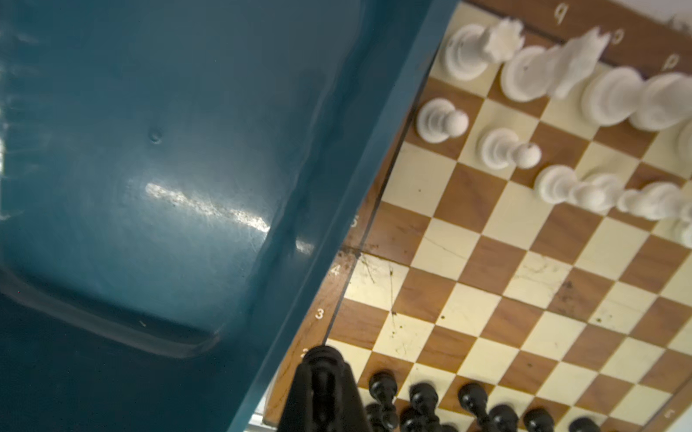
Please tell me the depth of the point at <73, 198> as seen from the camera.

0.132 m.

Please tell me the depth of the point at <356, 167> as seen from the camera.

0.078 m.

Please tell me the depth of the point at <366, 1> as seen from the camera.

0.116 m.

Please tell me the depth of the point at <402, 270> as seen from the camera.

0.146 m.

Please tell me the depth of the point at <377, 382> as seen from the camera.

0.162 m.

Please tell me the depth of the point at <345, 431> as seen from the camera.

0.066 m.

